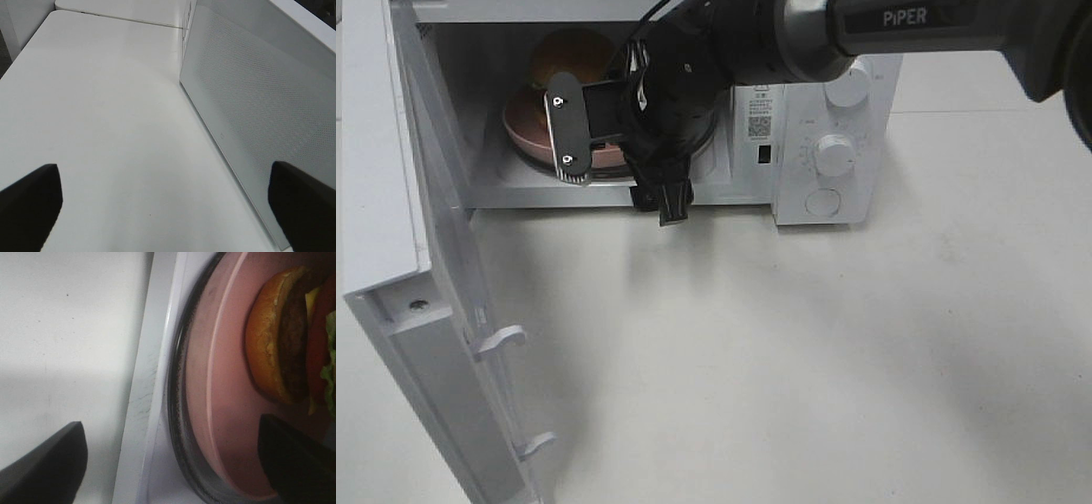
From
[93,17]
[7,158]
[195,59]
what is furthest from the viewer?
[93,17]

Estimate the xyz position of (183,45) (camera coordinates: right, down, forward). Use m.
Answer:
(0.024, -0.163, 0.628)

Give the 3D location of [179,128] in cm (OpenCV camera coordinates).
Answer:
(1.2, 0.0, 47.2)

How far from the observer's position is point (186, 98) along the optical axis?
533 millimetres

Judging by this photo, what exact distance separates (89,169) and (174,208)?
116 millimetres

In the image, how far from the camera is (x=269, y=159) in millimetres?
341

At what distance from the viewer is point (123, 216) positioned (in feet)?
1.174

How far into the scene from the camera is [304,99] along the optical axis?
0.275 metres

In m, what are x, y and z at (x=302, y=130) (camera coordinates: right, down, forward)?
(0.117, 0.002, 0.284)

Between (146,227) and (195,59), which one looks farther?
(195,59)

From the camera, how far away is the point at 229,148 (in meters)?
0.433

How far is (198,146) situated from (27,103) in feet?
0.834

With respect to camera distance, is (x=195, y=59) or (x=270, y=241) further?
(x=195, y=59)

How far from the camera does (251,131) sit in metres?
0.366

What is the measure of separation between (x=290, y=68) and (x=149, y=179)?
0.211m

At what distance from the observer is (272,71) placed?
1.015 feet

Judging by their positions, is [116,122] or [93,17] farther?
[93,17]

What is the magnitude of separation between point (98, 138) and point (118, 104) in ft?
0.254

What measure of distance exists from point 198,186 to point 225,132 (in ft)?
0.275

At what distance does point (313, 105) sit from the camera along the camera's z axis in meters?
0.266

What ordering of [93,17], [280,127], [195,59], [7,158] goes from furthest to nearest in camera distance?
1. [93,17]
2. [195,59]
3. [7,158]
4. [280,127]

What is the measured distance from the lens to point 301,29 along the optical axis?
0.259 meters
